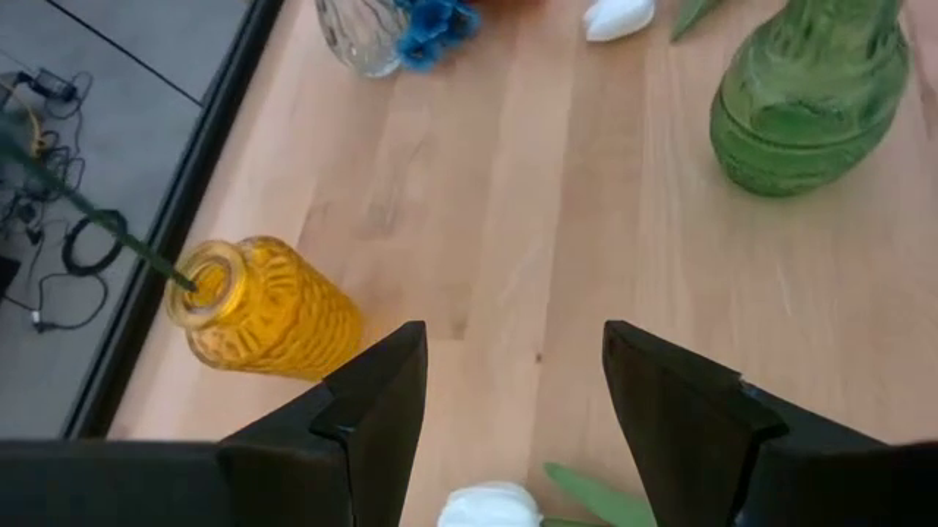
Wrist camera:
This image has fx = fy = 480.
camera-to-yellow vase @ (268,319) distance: 9.1 inches
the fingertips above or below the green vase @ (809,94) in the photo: below
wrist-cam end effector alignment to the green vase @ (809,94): right 5.0 inches; up 2.2 inches
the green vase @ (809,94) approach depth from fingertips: 4.3 inches
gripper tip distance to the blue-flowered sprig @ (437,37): 12.9 inches
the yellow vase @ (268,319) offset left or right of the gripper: left 4.3 inches
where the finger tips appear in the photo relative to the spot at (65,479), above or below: above
